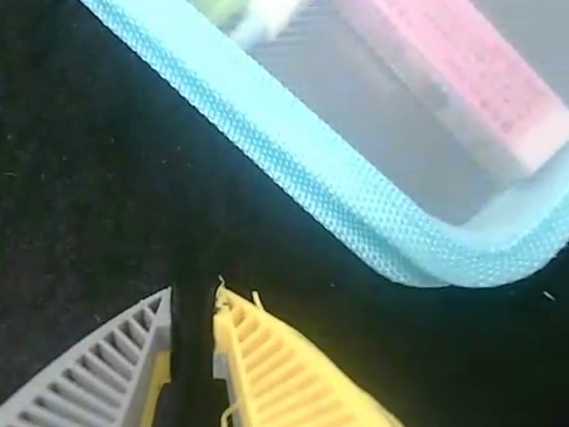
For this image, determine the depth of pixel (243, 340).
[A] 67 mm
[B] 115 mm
[B]
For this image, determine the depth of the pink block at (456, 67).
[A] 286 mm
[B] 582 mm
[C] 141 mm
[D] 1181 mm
[C]
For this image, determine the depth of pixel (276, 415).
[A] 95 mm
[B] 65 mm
[A]
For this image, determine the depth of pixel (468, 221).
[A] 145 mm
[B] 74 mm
[A]
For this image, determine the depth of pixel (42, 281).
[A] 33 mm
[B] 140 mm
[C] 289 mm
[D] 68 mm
[B]
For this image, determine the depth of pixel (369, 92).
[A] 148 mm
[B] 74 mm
[A]
